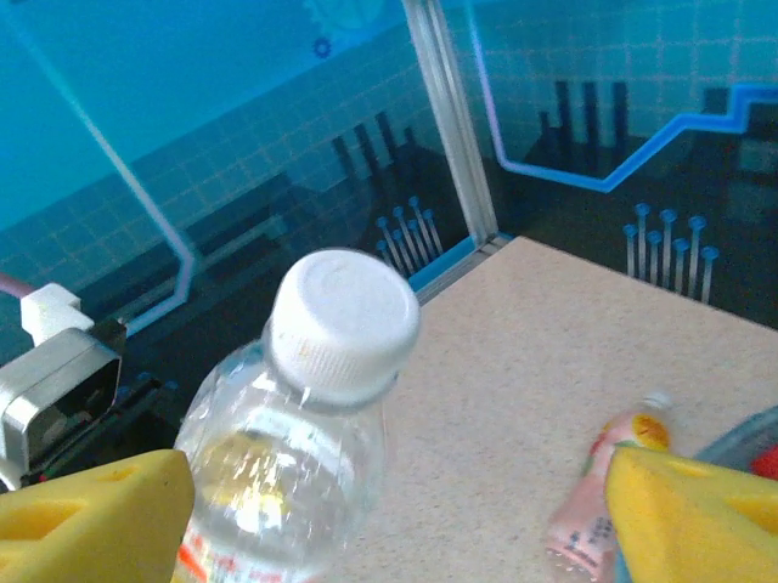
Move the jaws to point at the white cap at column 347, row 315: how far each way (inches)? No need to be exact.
left 0, up 1

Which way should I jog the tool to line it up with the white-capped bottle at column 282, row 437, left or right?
left

